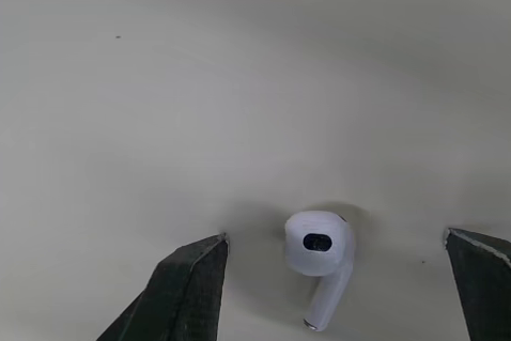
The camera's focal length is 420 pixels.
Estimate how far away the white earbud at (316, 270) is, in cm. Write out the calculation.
Physical size ≈ 1.5 cm
Opposite edges: (296, 270), (352, 270)
Size in pixels = 352 - 296 = 56 px
Distance from the camera = focal length · physical size / size in pixels = 420 · 1.5 / 56 = 11.2 cm
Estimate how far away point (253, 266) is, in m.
0.116
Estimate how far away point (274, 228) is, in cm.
11.3
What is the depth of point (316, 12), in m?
0.097
